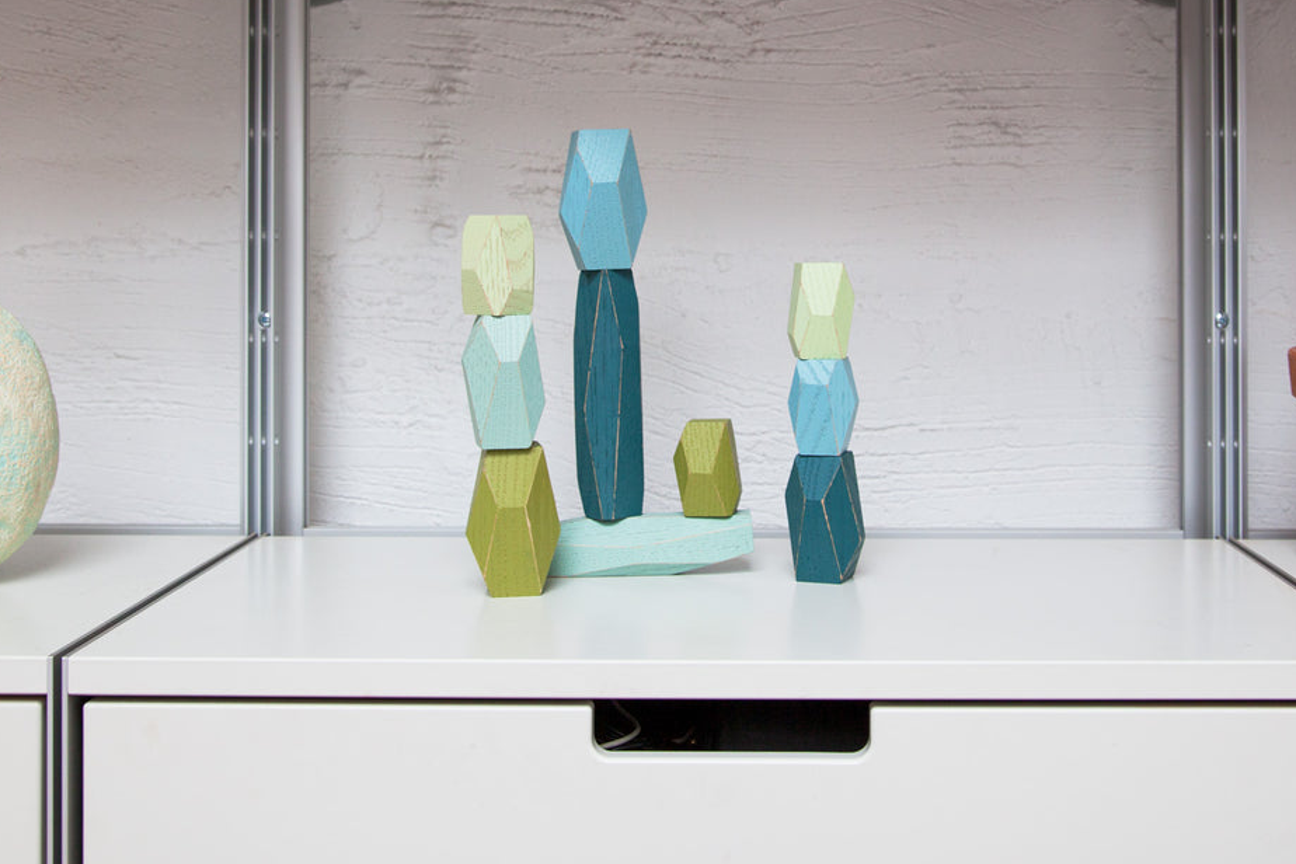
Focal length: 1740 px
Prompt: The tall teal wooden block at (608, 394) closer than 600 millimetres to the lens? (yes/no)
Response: no

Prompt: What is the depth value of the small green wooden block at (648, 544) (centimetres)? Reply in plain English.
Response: The camera is separated from the small green wooden block at (648, 544) by 102.8 centimetres.

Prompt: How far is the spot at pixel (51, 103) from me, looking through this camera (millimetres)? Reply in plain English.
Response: The spot at pixel (51, 103) sits 1234 millimetres from the camera.

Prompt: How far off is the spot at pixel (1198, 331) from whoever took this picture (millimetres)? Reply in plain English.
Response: Along the camera's viewing axis, the spot at pixel (1198, 331) is 1167 millimetres out.

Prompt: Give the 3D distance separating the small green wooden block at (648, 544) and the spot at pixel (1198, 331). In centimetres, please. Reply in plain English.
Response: The real-world distance between the small green wooden block at (648, 544) and the spot at pixel (1198, 331) is approximately 40.5 centimetres.

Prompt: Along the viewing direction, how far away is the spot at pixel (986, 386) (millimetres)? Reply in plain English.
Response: The range from the camera to the spot at pixel (986, 386) is 1223 millimetres.

